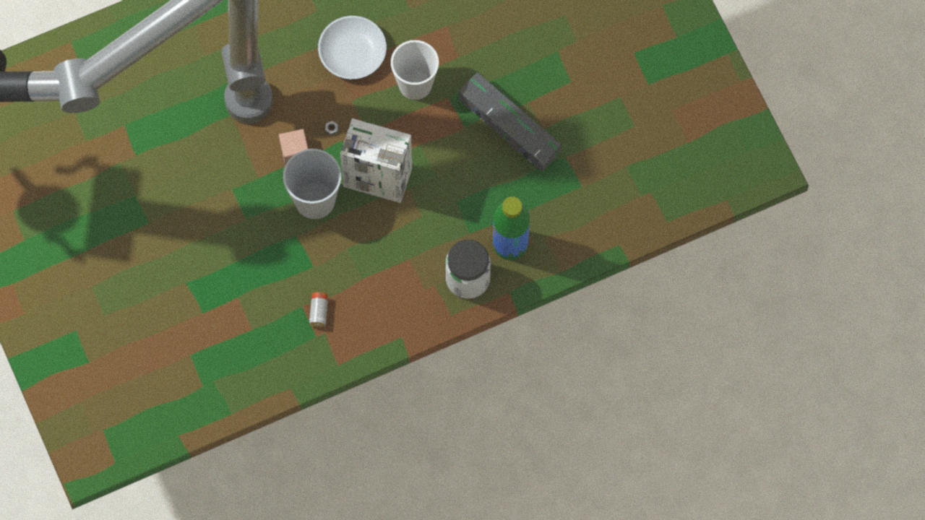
**Question:** From this vantage point, how far off is the spot at pixel (242, 98), in metres?
**Answer:** Approx. 5.40 meters.

**Question:** Report the depth value at the cube near (292, 144). Give it in metres.
**Answer:** Approx. 5.41 meters.

**Question:** I want to know how far the jar near (467, 269) is from the camera. Give it in metres.
**Answer:** Approx. 5.28 meters.

**Question:** The box near (376, 160) to the jar near (467, 269), how far, in metres?
**Answer:** Approx. 0.22 meters.

**Question:** How far is the spot at pixel (340, 67) from me, looking through this camera, in metres?
**Answer:** Approx. 5.49 meters.

**Question:** how far away is the box near (376, 160) from the camera in this shot
Give it in metres.
**Answer:** Approx. 5.28 meters.

**Question:** What depth does the camera see the spot at pixel (66, 149) at, in metres?
**Answer:** Approx. 5.45 meters.

